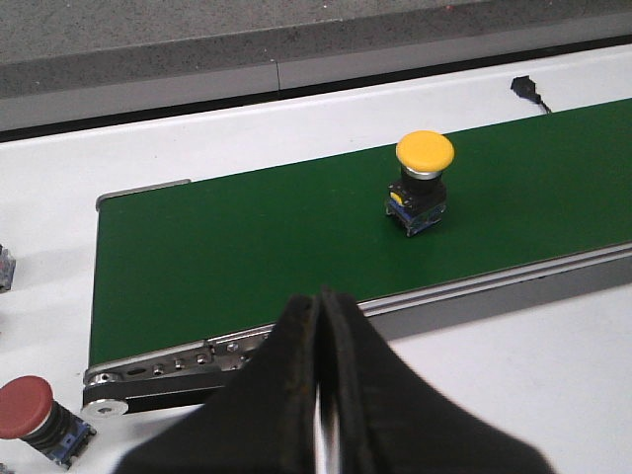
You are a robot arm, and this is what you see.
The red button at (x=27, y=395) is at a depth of 12 in.
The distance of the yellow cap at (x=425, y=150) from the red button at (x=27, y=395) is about 12 in.
